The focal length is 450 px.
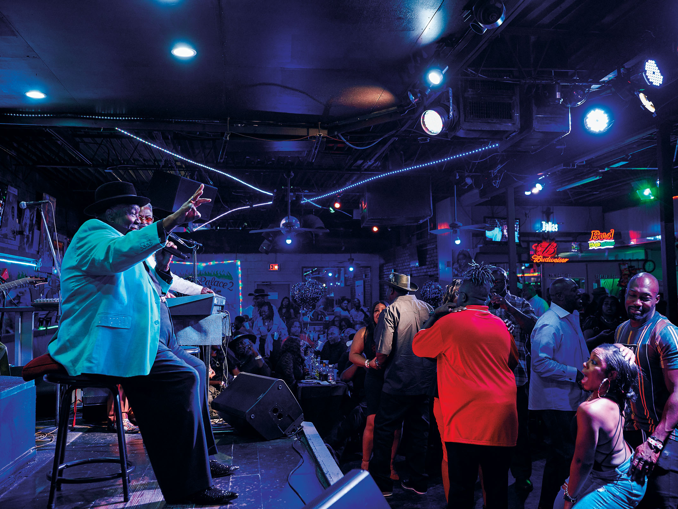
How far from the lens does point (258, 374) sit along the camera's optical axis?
207 inches

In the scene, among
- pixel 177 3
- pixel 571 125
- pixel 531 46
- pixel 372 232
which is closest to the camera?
pixel 177 3

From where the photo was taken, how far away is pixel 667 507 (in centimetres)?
219

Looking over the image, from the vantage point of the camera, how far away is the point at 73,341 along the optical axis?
209 cm

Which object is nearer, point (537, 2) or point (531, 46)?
point (537, 2)

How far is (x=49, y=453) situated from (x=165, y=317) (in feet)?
4.68

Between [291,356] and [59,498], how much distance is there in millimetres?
2921

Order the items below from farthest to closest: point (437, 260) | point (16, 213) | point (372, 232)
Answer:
point (372, 232) > point (437, 260) > point (16, 213)

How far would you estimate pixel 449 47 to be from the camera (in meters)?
4.41

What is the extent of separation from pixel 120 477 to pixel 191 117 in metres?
4.69

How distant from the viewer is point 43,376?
2.32 meters

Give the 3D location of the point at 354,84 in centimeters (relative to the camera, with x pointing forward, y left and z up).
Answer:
(515, -18, 196)

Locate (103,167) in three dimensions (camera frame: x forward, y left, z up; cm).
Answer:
(790, 415, 153)

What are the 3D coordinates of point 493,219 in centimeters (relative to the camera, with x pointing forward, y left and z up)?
(1176, -406, 91)

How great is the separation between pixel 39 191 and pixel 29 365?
8125 mm

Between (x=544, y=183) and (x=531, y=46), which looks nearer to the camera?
(x=531, y=46)

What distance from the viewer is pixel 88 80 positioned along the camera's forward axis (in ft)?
16.2

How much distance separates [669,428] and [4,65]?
20.5 feet

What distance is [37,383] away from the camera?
457 centimetres

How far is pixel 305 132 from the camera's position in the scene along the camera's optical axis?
6.39 m

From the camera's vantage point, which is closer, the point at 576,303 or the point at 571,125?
the point at 576,303

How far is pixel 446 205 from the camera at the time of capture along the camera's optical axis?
11658mm

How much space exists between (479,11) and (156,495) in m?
4.07
